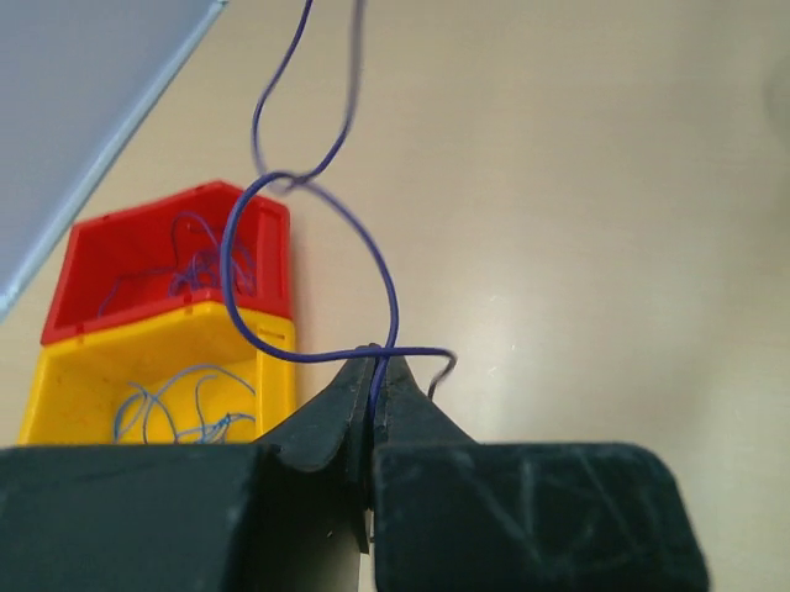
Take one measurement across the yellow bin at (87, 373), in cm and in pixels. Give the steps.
Real size ≈ 18.5 cm
Edges: (34, 375), (292, 370)
Apparent size = √((292 - 34)² + (375 - 370)²) = 258 px
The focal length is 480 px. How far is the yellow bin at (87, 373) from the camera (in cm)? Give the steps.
Depth = focal length × real size / apparent size = 480 × 18.5 / 258 = 34.4 cm
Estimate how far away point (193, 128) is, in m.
0.577
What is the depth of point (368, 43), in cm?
58.0
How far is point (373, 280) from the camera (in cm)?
41.3
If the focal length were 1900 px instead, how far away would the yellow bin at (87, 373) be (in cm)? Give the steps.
Depth = focal length × real size / apparent size = 1900 × 18.5 / 258 = 136.2 cm
